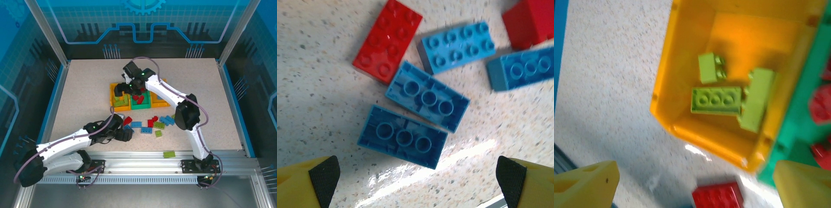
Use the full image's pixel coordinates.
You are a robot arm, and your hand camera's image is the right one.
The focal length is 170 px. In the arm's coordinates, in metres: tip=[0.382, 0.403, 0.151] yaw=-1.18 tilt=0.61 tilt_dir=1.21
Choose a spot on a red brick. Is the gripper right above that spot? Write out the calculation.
Red brick: pixel (718, 196)
Where the gripper would land: (743, 127)
Error right in the picture: about -0.028 m
Error up in the picture: about -0.090 m
Picture right, in the arm's axes = (cos(yaw), sin(yaw)) = (cos(-1.18), sin(-1.18)) = (0.381, -0.925)
Picture up, in the arm's axes = (-sin(yaw), cos(yaw)) = (0.925, 0.381)
Move = error right * picture right + error up * picture up = -0.028 * (0.381, -0.925) + (-0.090) * (0.925, 0.381) = (-0.094, -0.008) m
New position = tip + move = (0.382, 0.403) + (-0.094, -0.008) = (0.288, 0.395) m
Distance to move = sqrt((-0.094)^2 + (-0.008)^2) = 0.094 m
Lined up (within 0.02 m)? 0.094 >= 0.02, so no
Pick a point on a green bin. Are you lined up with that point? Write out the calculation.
Green bin: pixel (803, 112)
Where the gripper would land: (743, 127)
Error right in the picture: about 0.055 m
Error up in the picture: about 0.027 m
Picture right, in the arm's axes = (cos(yaw), sin(yaw)) = (cos(-1.18), sin(-1.18)) = (0.381, -0.925)
Picture up, in the arm's axes = (-sin(yaw), cos(yaw)) = (0.925, 0.381)
Move = error right * picture right + error up * picture up = 0.055 * (0.381, -0.925) + 0.027 * (0.925, 0.381) = (0.046, -0.041) m
New position = tip + move = (0.382, 0.403) + (0.046, -0.041) = (0.428, 0.362) m
Distance to move = sqrt(0.046^2 + (-0.041)^2) = 0.062 m
Lined up (within 0.02 m)? 0.062 >= 0.02, so no
